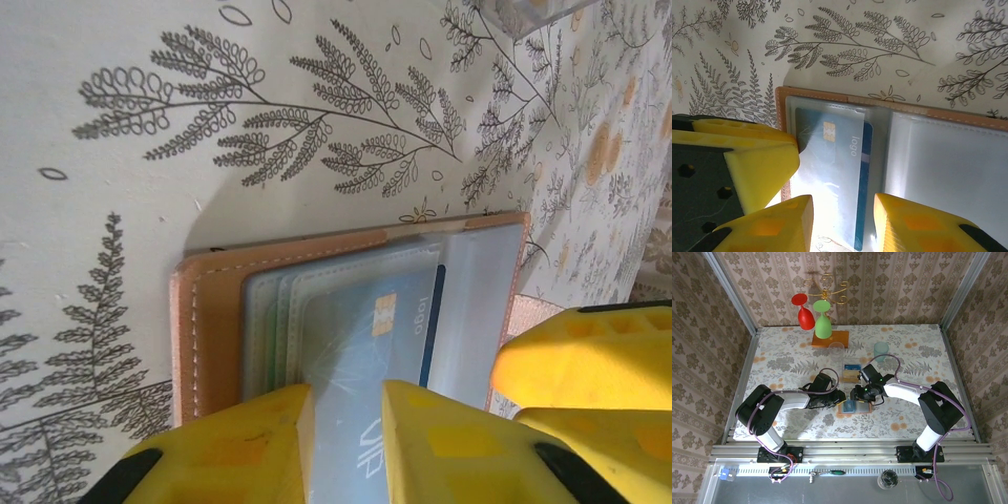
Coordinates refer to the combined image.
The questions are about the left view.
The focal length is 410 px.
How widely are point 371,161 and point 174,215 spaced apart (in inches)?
2.08

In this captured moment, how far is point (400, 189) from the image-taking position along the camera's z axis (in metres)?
0.12

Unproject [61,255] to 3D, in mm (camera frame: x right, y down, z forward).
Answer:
(-42, 0, 61)

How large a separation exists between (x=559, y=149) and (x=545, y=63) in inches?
2.04

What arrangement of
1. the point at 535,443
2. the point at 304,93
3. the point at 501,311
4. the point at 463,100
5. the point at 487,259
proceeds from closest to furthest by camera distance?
the point at 535,443 → the point at 304,93 → the point at 463,100 → the point at 487,259 → the point at 501,311

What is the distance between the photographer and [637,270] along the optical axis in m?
0.52

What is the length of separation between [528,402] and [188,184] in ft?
0.39

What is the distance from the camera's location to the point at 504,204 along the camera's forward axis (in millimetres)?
173

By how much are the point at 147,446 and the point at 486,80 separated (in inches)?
5.44

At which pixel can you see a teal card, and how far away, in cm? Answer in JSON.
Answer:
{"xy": [362, 336], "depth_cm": 10.4}

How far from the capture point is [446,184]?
135 millimetres

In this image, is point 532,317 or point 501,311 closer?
point 501,311

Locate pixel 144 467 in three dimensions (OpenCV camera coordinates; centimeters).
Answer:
(-2.9, 3.2, 6.0)

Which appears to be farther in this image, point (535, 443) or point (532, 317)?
point (532, 317)

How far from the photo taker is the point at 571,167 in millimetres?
224

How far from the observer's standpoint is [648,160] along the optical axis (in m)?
0.38

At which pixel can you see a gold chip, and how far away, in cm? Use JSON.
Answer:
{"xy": [385, 315], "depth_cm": 10.9}

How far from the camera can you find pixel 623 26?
22.3 cm

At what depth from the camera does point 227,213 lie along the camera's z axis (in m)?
0.08
